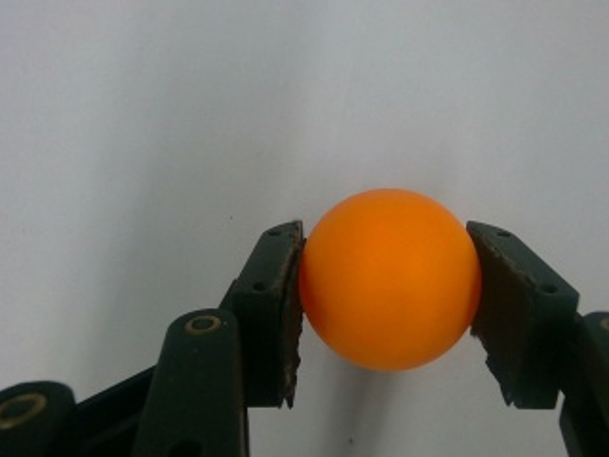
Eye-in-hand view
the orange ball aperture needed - 3.6 cm
